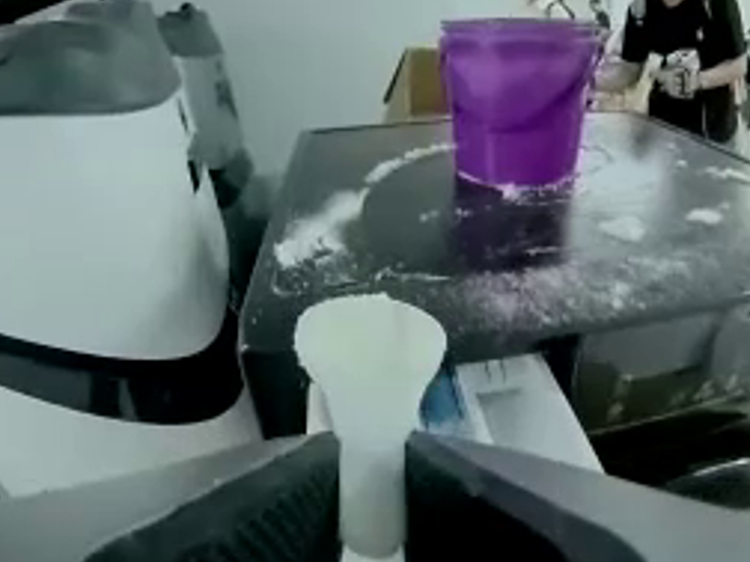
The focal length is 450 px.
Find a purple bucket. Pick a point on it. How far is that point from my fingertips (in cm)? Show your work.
Where the fingertips would meet: at (349, 429), depth ≈ 10.7 cm
Purple bucket: at (510, 75), depth ≈ 39.4 cm
Ahead = object depth - fingertip depth = 39.4 - 10.7 = 28.7 cm
Right of the fingertips ≈ 12.9 cm
Down from the fingertips ≈ -18.4 cm
Total distance = √(ahead² + right² + down²) = √(28.7² + 12.9² + (-18.4)²) = 36.5 cm
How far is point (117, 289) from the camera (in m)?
0.409
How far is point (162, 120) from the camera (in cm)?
47.9
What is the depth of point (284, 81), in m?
1.603
